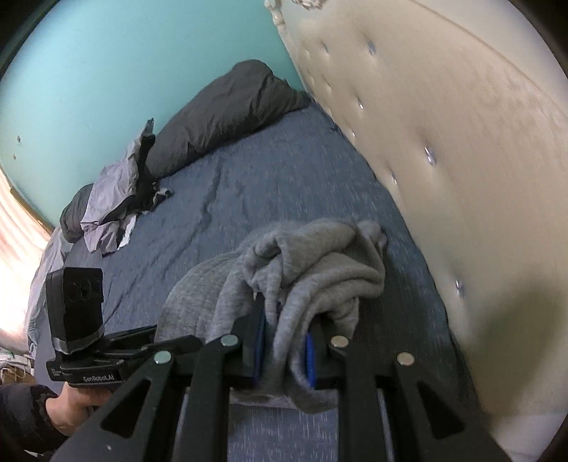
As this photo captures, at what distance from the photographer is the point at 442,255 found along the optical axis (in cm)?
19.1

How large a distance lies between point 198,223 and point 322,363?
53.9cm

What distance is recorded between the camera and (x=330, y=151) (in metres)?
0.46

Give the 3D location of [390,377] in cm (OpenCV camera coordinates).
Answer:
(3.8, 4.8, 6.2)

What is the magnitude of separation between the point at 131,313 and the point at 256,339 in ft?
1.81

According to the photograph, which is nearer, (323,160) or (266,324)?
(266,324)

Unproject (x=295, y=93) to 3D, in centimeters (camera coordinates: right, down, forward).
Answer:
(3.9, -55.0, 65.0)

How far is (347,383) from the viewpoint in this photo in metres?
0.06

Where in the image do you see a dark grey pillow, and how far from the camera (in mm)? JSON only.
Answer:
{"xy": [227, 114], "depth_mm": 668}

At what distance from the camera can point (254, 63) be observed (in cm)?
59.2

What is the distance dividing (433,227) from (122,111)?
1404mm

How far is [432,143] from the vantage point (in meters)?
0.14

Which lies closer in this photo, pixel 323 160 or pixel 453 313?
pixel 453 313

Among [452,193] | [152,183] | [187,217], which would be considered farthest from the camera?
[152,183]

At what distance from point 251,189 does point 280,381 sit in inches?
19.40

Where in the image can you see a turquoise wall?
(107,71)

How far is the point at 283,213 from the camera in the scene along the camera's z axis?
419 mm

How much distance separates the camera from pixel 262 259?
114 mm

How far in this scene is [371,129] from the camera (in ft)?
0.93

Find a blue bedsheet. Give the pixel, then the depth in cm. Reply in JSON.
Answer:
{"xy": [249, 199], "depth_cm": 50.6}
